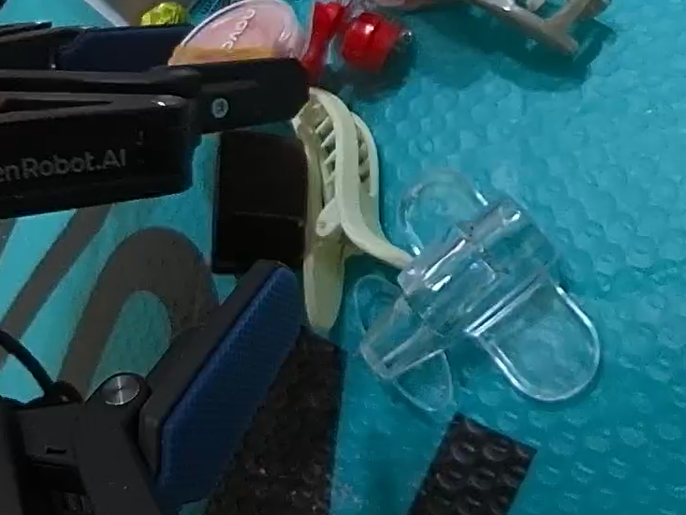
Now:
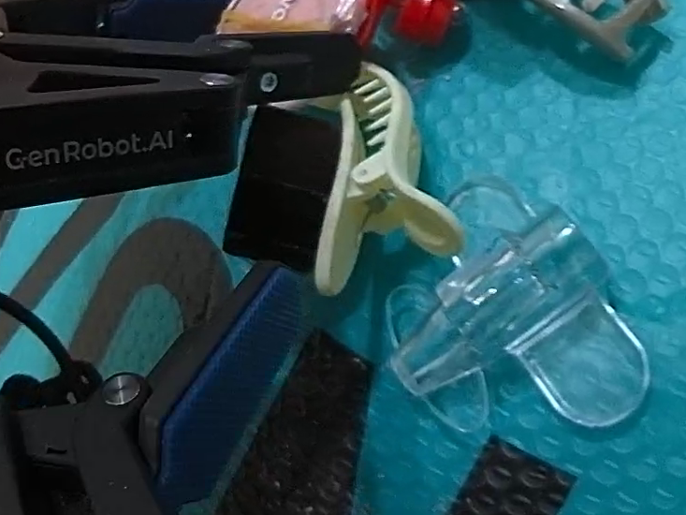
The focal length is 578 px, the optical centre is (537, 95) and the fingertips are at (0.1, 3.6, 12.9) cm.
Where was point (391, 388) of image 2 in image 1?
[362, 373]
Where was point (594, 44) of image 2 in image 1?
[541, 41]
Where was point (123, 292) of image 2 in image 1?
[115, 299]
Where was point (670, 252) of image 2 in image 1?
[615, 232]
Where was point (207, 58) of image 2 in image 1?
[158, 84]
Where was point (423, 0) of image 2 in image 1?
[364, 30]
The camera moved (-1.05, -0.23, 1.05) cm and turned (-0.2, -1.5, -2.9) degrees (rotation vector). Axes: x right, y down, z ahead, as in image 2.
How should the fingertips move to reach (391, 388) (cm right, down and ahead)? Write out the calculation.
Same point in image 1: (362, 373)
Lens distortion: too large to triangulate
Estimated depth: about 13.5 cm
Right of the camera: about -3.9 cm
Down from the camera: about 7.7 cm
From the fingertips = (right, down, depth) - fingertips = (-3.9, 7.7, 13.5) - (0.1, 3.6, 12.9) = (-4.0, 4.1, 0.6) cm
Between the fingers? no
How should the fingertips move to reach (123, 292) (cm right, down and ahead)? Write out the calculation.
Same point in image 1: (115, 299)
Lens distortion: noticeable, but triangulation still works here
Without the rotation = (115, 299) rotated by (0.2, 1.5, 2.9) degrees = (129, 272)
Disparity in y = 272 - 292 = -20 px
Pixels from centre = 272 - 95 = 177 px
Depth = (focal length * move down - pixels from centre * move ahead) / disparity = (578 * (-0.23) - 177 * 1.05) / (-20) = (-132.94 - 185.85) / (-20) = -318.79 / (-20) = 15.9 cm
Right of the camera: about -14.9 cm
Down from the camera: about 7.1 cm
From the fingertips = (right, down, depth) - fingertips = (-14.9, 7.1, 15.9) - (0.1, 3.6, 12.9) = (-15.0, 3.5, 3.0) cm
Between the fingers? no
